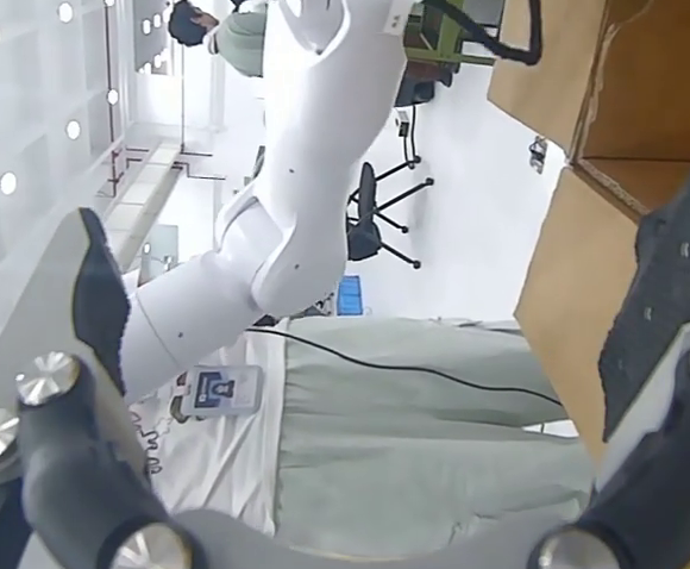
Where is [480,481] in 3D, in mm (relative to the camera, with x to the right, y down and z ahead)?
(184, 272, 825)

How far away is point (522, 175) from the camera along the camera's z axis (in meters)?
2.19

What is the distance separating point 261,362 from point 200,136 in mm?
5221

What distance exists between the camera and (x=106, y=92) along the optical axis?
18.913ft

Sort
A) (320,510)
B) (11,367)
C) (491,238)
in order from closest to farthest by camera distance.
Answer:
(11,367), (320,510), (491,238)

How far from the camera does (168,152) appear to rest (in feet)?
18.97

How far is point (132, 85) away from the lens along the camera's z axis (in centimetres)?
567.7

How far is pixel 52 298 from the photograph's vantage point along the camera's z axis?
0.10m

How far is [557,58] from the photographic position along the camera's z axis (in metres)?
0.36

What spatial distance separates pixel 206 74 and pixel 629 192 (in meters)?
5.64

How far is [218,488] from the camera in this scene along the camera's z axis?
0.83 m

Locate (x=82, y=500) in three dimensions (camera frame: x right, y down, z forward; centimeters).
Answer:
(-3.0, 2.4, 7.1)

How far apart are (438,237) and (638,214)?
305.4cm

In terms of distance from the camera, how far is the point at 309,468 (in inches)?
32.56

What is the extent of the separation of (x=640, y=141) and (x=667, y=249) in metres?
0.30

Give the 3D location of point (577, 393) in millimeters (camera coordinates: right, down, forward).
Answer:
(133, 64, 334)

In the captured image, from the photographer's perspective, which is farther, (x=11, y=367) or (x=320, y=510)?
(x=320, y=510)

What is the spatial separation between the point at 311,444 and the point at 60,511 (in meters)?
0.78

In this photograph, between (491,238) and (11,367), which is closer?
(11,367)

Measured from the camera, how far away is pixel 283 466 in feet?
2.71

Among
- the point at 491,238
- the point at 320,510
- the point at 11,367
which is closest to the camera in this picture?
the point at 11,367

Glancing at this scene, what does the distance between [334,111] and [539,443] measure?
65.3 cm
